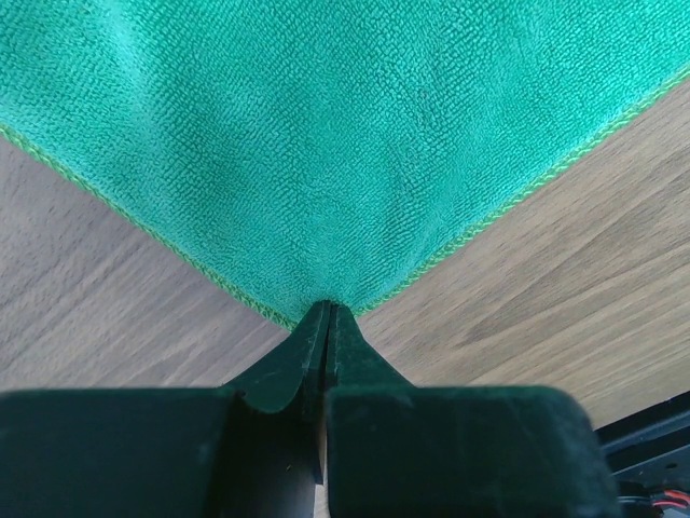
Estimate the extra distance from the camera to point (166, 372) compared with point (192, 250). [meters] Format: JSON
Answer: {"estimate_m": 0.04}
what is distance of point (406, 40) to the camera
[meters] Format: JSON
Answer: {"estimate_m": 0.10}
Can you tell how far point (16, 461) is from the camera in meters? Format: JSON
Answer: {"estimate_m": 0.03}
